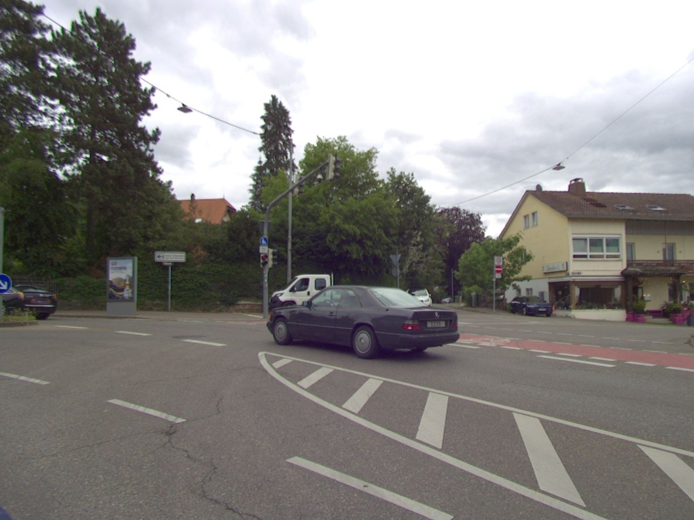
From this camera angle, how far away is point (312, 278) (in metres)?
26.4

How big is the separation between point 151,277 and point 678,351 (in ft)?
80.2

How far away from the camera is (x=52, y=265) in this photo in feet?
87.9

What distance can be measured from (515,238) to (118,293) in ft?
88.1

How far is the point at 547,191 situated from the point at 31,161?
35.9m

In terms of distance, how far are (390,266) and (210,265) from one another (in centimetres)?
1108

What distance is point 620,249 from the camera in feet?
114

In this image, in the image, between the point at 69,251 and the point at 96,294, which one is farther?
the point at 69,251

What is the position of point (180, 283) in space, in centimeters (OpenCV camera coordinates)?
(-908, 128, 2737)

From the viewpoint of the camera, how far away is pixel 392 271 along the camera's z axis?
102ft

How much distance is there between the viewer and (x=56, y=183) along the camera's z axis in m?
25.8

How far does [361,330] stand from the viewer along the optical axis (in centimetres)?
901

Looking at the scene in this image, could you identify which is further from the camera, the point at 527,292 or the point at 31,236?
the point at 527,292

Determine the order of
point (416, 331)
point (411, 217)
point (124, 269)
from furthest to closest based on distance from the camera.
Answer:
point (411, 217) > point (124, 269) > point (416, 331)

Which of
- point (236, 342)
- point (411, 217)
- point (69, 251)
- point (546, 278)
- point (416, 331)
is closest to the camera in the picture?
point (416, 331)

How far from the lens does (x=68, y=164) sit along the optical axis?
81.6 feet

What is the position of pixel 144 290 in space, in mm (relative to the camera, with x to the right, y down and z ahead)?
(-10873, 1597, 27018)

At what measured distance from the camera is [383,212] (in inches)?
1204

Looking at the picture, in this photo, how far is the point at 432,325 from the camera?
7.86 meters

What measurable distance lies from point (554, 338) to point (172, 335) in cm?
1067

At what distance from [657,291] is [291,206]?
2838 centimetres

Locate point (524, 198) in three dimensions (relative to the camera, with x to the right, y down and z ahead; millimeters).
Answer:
(15040, -5117, 40565)

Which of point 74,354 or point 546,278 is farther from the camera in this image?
point 546,278
